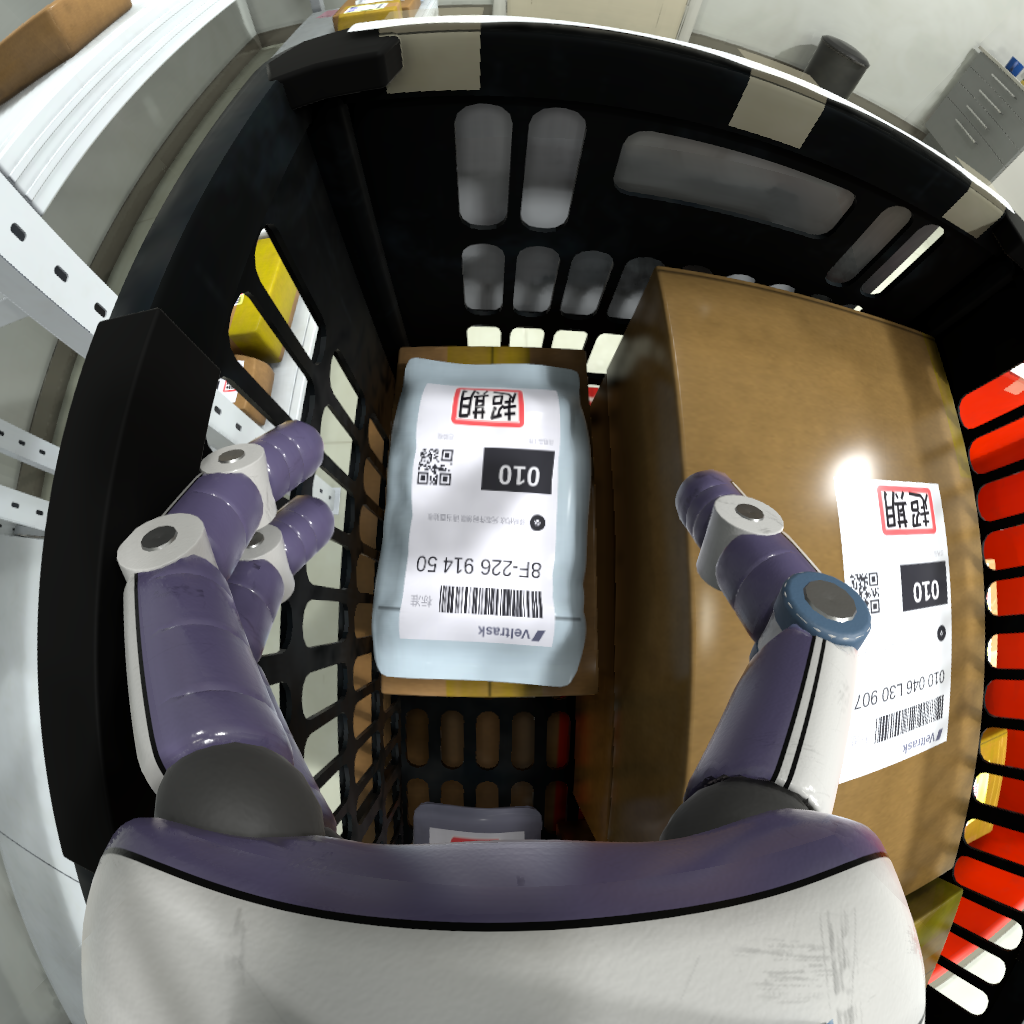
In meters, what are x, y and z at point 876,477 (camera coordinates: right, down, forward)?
(0.168, -0.016, 0.175)

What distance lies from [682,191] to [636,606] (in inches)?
8.20

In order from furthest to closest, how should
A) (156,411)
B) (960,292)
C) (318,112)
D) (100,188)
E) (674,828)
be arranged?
(100,188)
(960,292)
(318,112)
(156,411)
(674,828)

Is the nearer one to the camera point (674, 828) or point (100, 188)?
point (674, 828)

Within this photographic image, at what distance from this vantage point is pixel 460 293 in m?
0.24

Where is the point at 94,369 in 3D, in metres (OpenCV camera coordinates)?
(-0.081, -0.028, 0.065)

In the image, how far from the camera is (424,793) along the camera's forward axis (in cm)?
34.9

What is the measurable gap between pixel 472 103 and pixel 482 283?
0.15 metres

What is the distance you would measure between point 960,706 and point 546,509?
0.812 ft

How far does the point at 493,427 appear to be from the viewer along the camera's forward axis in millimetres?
222

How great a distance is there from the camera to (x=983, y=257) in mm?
139

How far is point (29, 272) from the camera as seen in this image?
158 millimetres

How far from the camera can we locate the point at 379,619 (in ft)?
0.70

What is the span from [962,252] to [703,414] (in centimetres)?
19.2

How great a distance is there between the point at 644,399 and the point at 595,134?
0.402ft

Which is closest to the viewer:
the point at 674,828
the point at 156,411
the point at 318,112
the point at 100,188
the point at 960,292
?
the point at 674,828

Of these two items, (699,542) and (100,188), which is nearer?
(699,542)

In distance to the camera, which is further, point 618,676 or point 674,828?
point 618,676

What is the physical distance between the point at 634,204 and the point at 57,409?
145.6 cm

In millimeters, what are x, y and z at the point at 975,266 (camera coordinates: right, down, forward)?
(256, -135, 148)

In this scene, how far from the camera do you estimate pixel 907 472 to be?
177 millimetres

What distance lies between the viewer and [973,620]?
0.16 m

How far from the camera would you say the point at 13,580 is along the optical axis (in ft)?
1.85
